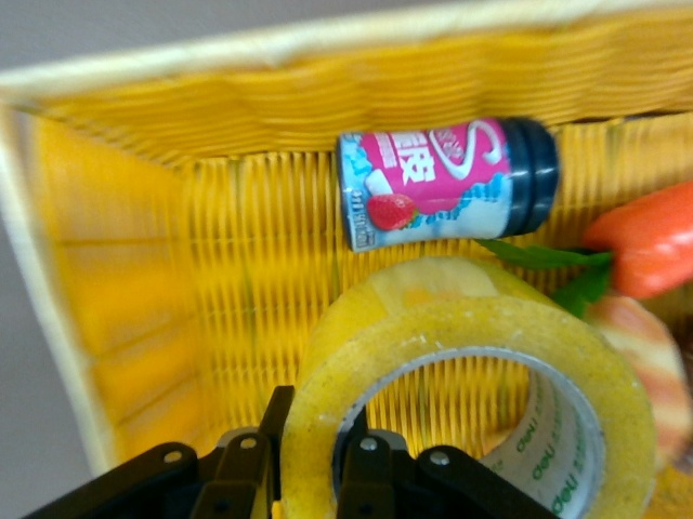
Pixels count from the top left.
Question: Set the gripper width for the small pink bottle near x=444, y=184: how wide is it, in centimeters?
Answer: ~4.3 cm

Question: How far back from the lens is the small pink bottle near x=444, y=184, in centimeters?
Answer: ~15.1 cm

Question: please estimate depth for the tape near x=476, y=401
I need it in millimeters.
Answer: ~229 mm

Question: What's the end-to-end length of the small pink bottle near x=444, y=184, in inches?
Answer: ~3.1 in

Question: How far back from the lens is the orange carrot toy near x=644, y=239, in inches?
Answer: ~6.6 in

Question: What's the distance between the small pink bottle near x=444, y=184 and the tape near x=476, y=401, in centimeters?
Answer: ~13.6 cm

